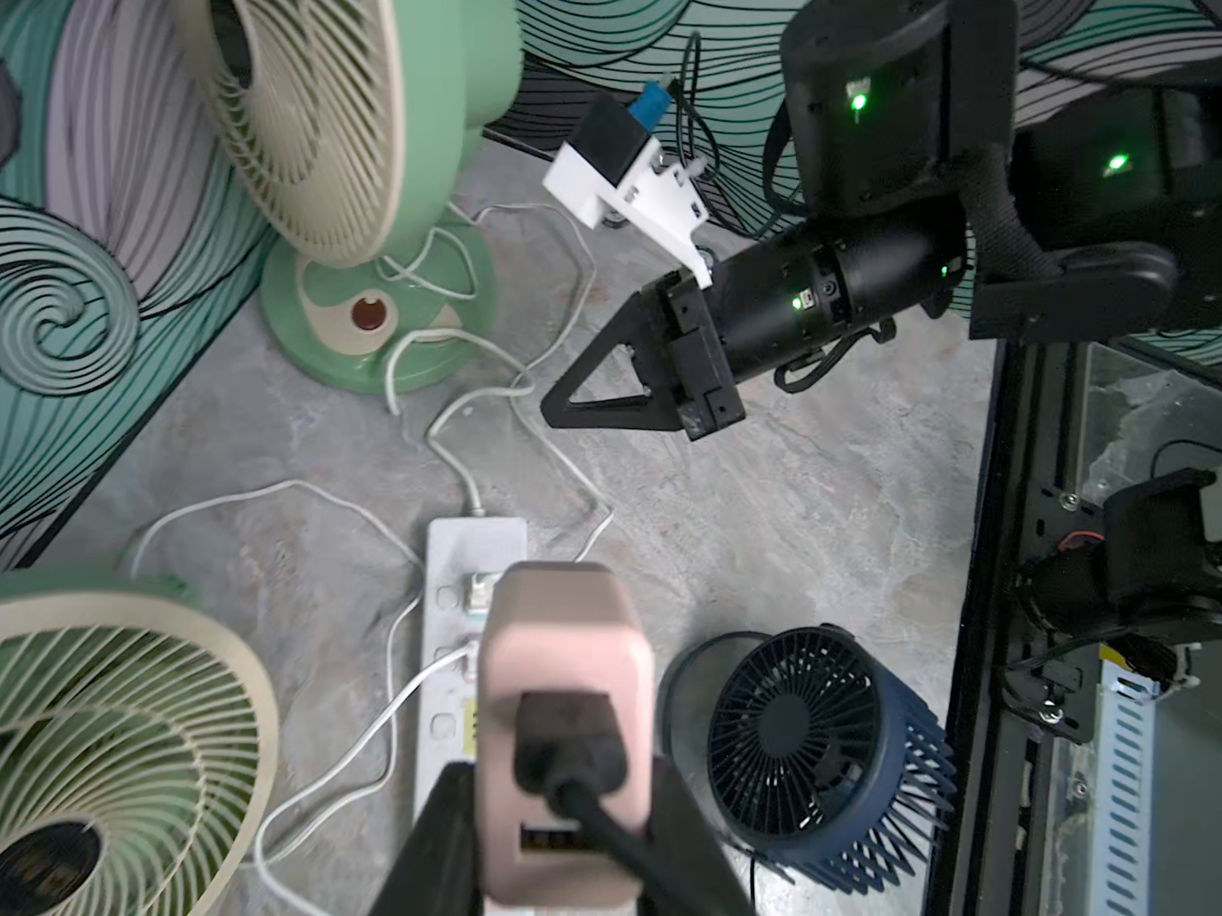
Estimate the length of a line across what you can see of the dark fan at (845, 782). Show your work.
Physical size ≈ 19.7 cm
Endpoints: (730, 676), (926, 856)
Size in the image = √((926 - 730)² + (856 - 676)²) = 266 px
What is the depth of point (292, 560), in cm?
41.8
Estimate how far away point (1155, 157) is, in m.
0.17
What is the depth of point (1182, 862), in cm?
38.2
